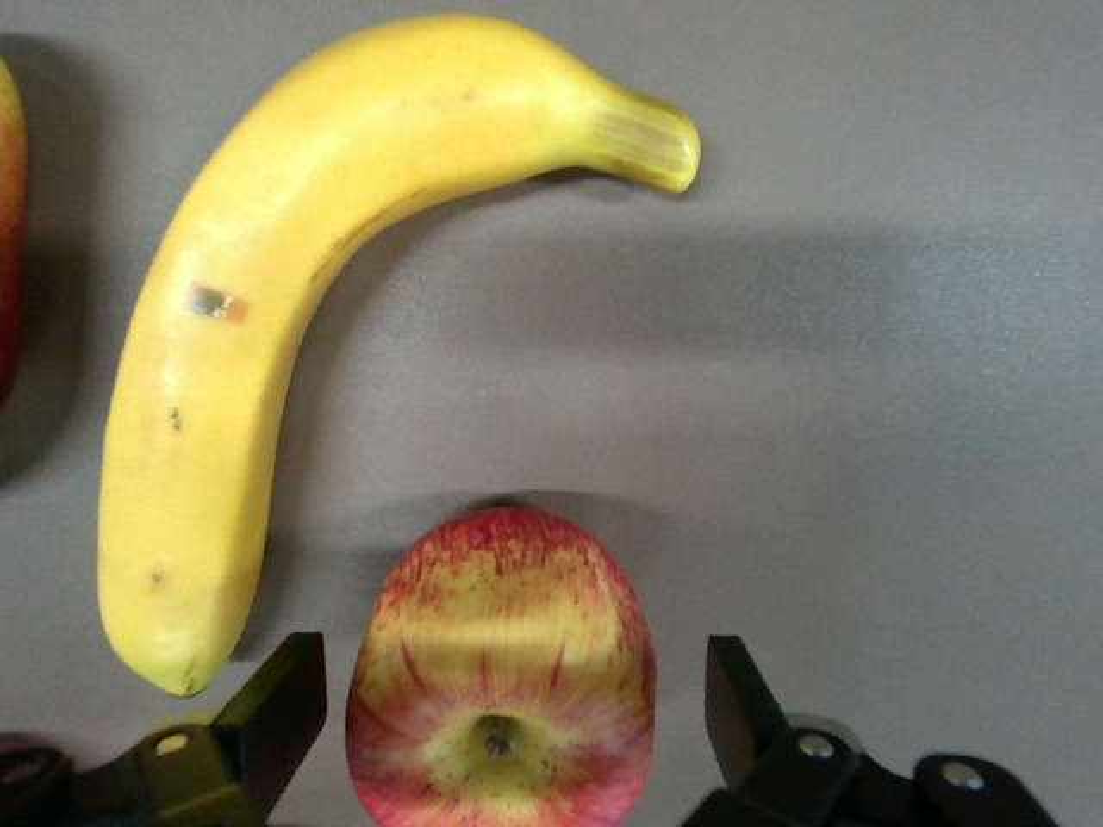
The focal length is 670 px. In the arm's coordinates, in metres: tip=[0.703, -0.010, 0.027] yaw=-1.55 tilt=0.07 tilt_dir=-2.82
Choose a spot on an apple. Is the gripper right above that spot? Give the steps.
Apple: pixel (500, 674)
Where the gripper would land: (515, 673)
Error right in the picture ≈ -0.001 m
Error up in the picture ≈ 0.020 m
Picture right, in the arm's axes = (cos(yaw), sin(yaw)) = (cos(-1.55), sin(-1.55)) = (0.021, -1.000)
Picture up, in the arm's axes = (-sin(yaw), cos(yaw)) = (1.000, 0.021)
Move = error right × picture right + error up × picture up = -0.001 × (0.021, -1.000) + 0.020 × (1.000, 0.021) = (0.020, 0.001) m
New position = tip + move = (0.703, -0.010) + (0.020, 0.001) = (0.723, -0.009) m
Distance to move = √(0.020² + 0.001²) = 0.02002 m
Lined up (within 0.02 m)? 0.02002 ≥ 0.02, so no
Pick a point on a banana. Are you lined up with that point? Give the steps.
Banana: pixel (293, 293)
Where the gripper would land: (515, 673)
Error right in the picture ≈ -0.045 m
Error up in the picture ≈ 0.092 m
Picture right, in the arm's axes = (cos(yaw), sin(yaw)) = (cos(-1.55), sin(-1.55)) = (0.021, -1.000)
Picture up, in the arm's axes = (-sin(yaw), cos(yaw)) = (1.000, 0.021)
Move = error right × picture right + error up × picture up = -0.045 × (0.021, -1.000) + 0.092 × (1.000, 0.021) = (0.091, 0.047) m
New position = tip + move = (0.703, -0.010) + (0.091, 0.047) = (0.794, 0.037) m
Distance to move = √(0.091² + 0.047²) = 0.102 m
Lined up (within 0.02 m)? 0.102 ≥ 0.02, so no
